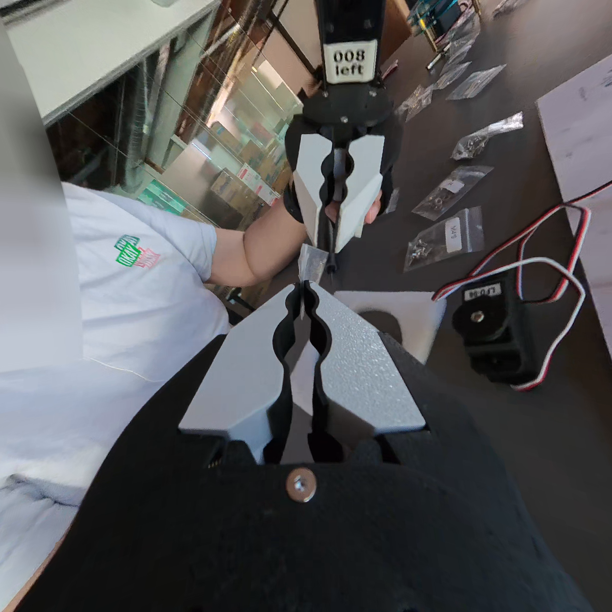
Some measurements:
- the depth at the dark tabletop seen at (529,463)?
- 11.1 cm
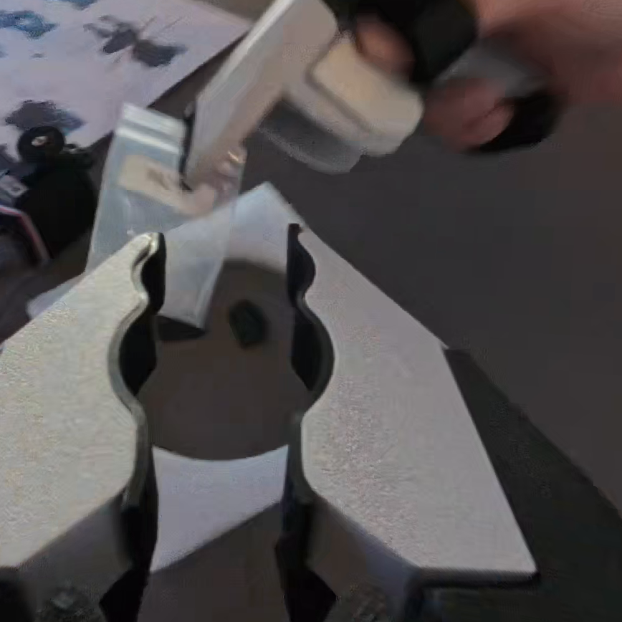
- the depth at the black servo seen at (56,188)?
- 23.2 cm
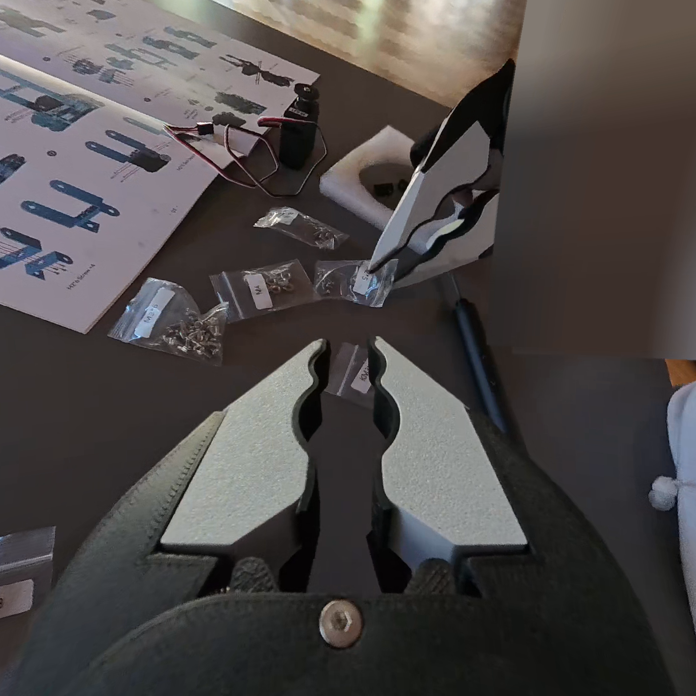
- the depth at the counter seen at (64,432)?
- 16.1 cm
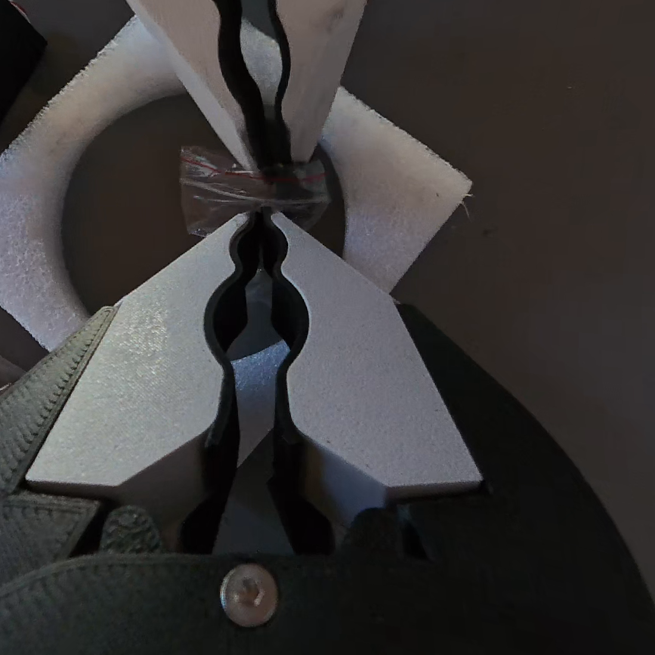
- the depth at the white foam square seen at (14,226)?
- 13.5 cm
